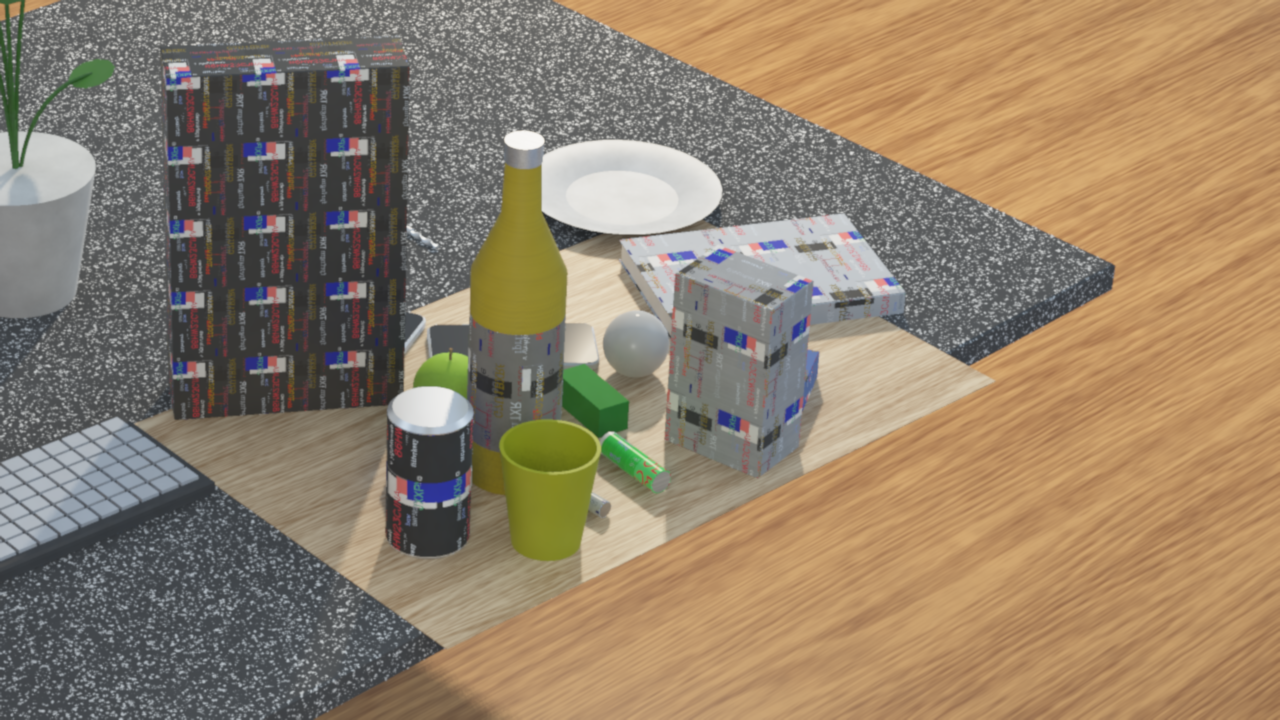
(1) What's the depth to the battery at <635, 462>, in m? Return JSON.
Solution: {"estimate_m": 2.71}
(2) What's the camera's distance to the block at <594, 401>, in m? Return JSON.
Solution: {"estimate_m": 2.76}
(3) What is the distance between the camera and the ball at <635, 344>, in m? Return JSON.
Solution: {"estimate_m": 2.82}
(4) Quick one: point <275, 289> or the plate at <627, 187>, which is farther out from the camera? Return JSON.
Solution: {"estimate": "plate at <627, 187>"}
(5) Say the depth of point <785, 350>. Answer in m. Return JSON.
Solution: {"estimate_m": 2.69}
